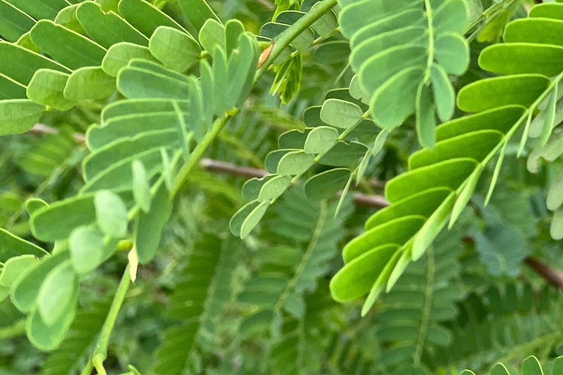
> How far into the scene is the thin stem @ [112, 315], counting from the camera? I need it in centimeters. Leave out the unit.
29.4
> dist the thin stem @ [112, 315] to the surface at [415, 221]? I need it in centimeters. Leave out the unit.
7.0
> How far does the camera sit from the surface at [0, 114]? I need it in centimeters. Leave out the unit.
30.7
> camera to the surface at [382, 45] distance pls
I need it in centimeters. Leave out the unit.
27.7
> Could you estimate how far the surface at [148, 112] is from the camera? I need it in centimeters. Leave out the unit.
28.0
